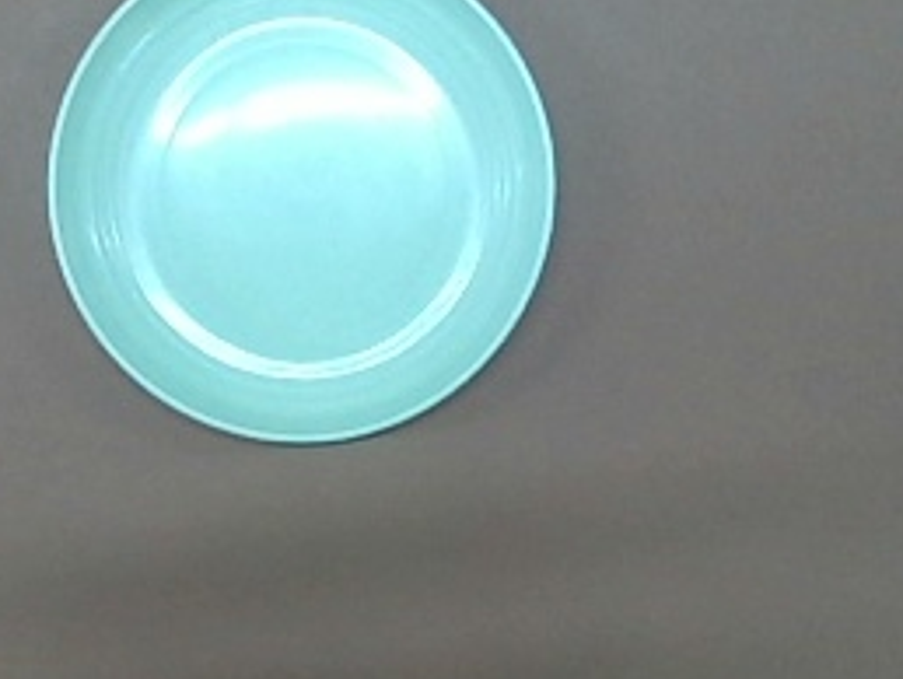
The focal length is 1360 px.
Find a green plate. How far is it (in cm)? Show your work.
Pixel: (299, 183)
Opposite edges: (50, 185), (554, 185)
Span in the image = 554 - 50 = 504 px
Actual span ≈ 19.7 cm
Distance = focal length · actual span / span in the image = 1360 · 19.7 / 504 = 53.2 cm
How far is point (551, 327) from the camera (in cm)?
55.6
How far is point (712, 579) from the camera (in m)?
0.567
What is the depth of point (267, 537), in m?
0.570
